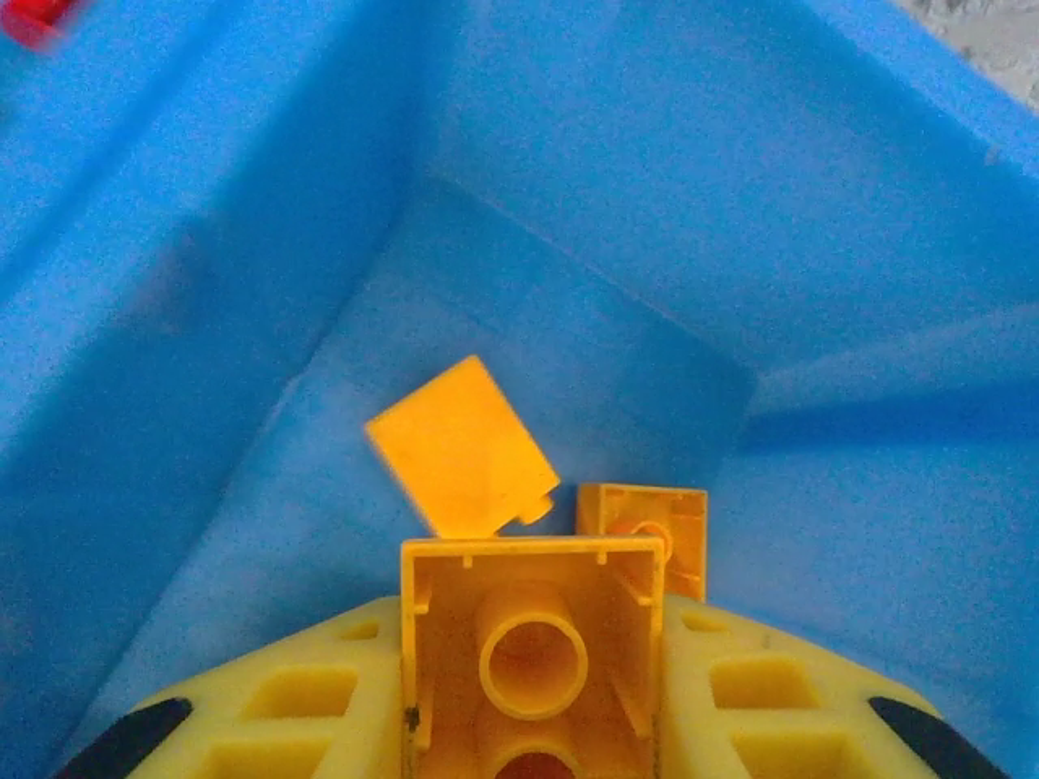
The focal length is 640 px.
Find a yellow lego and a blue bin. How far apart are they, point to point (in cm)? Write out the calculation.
Yellow lego: at (456, 445), depth ≈ 15.2 cm
Blue bin: at (726, 236), depth ≈ 15.3 cm
Offset in the image plane ≈ 8.2 cm
Depth offset = 15.3 - 15.2 = 0.1 cm
Straight-line distance = √(offset in the image plane² + depth offset²) = √(8.2² + 0.1²) = 8.2 cm
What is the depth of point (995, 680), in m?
0.098
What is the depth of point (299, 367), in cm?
16.9
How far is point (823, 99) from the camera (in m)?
0.109
